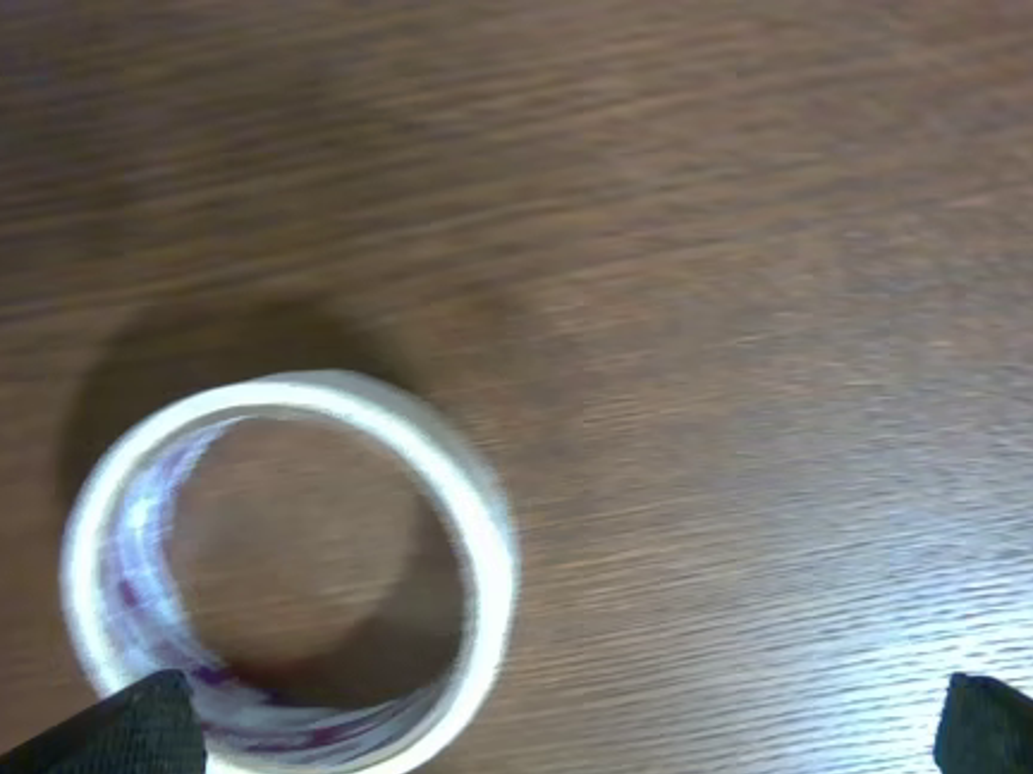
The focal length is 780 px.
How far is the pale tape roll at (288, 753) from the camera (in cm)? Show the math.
Real size ≈ 9.4 cm
Opposite edges: (125, 435), (470, 718)
Apparent size = √((470 − 125)² + (718 − 435)²) = 446 px
Depth = focal length × real size / apparent size = 780 × 9.4 / 446 = 16.4 cm
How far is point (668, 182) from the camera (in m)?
0.171
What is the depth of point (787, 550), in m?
0.185
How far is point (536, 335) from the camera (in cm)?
17.7
